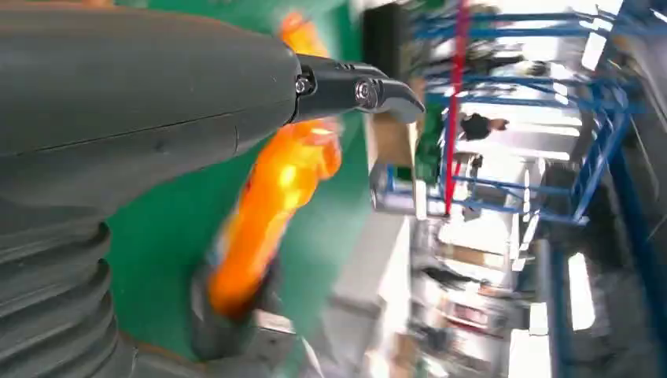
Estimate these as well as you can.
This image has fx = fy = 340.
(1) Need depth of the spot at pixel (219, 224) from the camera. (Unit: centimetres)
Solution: Measured from the camera, the spot at pixel (219, 224) is 48.2 cm away.
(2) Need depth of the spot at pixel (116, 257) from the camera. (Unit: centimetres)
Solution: Measured from the camera, the spot at pixel (116, 257) is 34.8 cm away.
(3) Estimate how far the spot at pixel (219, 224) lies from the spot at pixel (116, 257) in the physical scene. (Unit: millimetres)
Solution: The segment joining the spot at pixel (116, 257) and the spot at pixel (219, 224) has a length of 149 mm.
